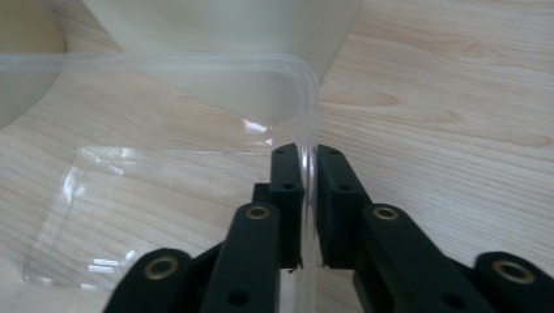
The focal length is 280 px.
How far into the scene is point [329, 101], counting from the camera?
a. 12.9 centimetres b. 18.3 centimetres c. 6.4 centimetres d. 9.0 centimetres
b. 18.3 centimetres
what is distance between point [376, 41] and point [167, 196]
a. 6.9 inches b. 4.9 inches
a. 6.9 inches
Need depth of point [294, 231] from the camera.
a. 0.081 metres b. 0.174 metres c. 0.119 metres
a. 0.081 metres
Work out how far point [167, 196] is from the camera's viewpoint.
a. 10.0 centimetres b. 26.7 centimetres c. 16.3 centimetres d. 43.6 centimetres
c. 16.3 centimetres
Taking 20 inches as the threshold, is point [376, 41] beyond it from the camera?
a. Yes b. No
b. No
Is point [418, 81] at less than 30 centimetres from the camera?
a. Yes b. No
a. Yes
